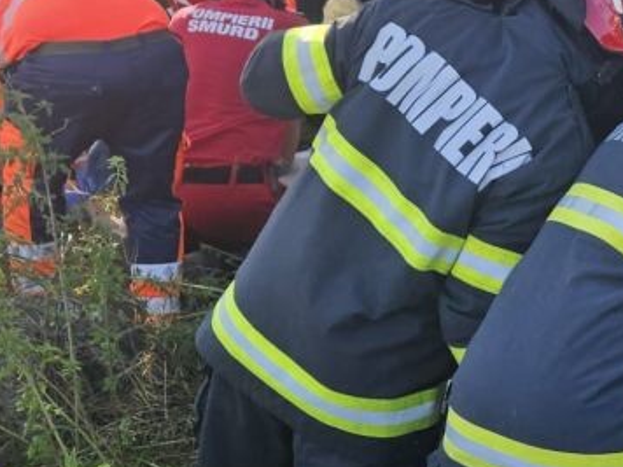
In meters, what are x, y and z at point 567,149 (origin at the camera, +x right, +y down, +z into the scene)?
(0.51, -0.17, 2.68)

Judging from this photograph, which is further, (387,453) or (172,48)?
(172,48)

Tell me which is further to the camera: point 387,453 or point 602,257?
point 387,453

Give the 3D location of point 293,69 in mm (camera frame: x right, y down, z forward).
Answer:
(-39, -355, 2923)

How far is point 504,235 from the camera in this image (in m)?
2.70

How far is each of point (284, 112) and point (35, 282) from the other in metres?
1.03

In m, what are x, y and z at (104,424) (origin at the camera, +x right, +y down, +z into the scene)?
(-0.59, 0.54, 3.88)

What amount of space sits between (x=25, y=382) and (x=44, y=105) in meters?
0.87

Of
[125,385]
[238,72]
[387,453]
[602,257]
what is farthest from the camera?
[238,72]

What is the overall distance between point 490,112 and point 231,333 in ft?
2.48

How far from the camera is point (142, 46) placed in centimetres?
428

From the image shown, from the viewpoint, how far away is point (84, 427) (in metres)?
3.48

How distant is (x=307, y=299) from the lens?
9.20ft

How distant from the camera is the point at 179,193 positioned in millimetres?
4855

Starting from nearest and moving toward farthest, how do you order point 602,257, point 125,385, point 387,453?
point 602,257 → point 387,453 → point 125,385

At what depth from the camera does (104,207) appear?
16.2 ft

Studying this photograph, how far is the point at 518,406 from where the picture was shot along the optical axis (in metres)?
2.45

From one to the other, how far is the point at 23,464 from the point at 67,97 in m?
1.14

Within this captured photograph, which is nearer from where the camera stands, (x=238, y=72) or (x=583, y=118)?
(x=583, y=118)

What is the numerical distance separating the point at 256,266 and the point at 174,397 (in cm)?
112

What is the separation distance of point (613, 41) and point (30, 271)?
5.78 ft

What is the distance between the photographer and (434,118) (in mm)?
2700

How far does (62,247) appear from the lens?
3.67 metres
